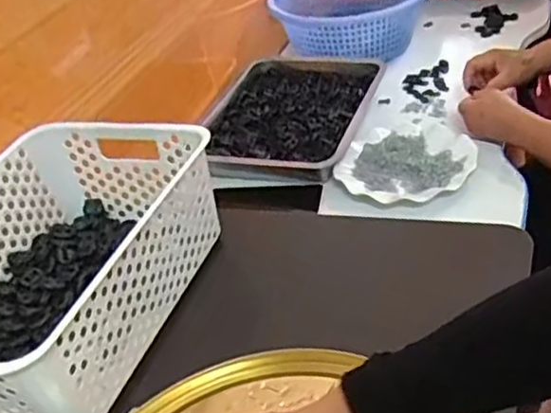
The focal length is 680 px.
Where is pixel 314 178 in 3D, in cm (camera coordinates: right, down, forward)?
(5.4, -3.7, 93.1)

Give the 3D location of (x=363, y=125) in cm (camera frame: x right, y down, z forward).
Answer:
(13.2, -11.9, 101.3)

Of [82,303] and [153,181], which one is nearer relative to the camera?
[82,303]

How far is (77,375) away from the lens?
501mm

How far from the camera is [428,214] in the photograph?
0.851 meters

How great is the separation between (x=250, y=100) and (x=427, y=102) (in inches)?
11.17

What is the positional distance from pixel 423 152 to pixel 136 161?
40.1 cm

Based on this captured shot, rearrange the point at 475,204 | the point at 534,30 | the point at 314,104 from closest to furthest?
the point at 475,204
the point at 314,104
the point at 534,30

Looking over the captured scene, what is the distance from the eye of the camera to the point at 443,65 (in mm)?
1179

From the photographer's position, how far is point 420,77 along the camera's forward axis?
115.4 cm

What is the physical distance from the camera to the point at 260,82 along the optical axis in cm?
116.7

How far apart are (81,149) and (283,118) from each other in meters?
0.409

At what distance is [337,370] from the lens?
1.712ft

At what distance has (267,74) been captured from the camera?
46.34 inches

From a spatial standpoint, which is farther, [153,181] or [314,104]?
[314,104]

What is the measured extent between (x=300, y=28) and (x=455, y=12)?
338mm

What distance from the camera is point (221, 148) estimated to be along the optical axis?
41.46 inches

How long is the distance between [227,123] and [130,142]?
388 mm

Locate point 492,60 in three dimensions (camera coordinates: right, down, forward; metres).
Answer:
(0.321, -0.216, 0.994)

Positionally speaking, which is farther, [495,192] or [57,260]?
[495,192]

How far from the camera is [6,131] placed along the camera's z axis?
72.6cm

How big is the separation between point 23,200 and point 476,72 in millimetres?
648

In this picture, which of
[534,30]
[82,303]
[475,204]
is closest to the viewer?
[82,303]
